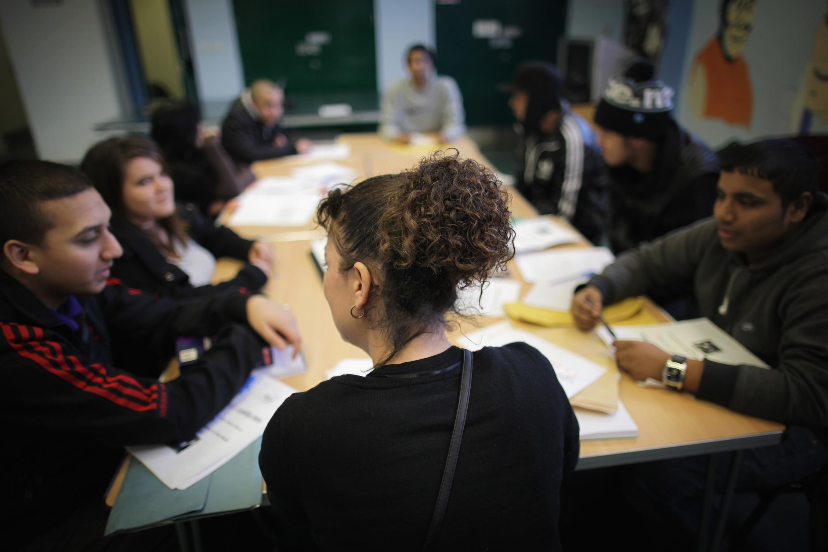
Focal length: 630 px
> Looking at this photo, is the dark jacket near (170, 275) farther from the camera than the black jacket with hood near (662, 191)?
Nope.
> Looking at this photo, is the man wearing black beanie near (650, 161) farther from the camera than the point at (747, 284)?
Yep.
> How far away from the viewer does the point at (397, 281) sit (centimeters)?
108.1 centimeters.
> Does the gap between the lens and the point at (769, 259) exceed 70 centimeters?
Yep.
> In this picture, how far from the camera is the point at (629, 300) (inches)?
75.7 inches.
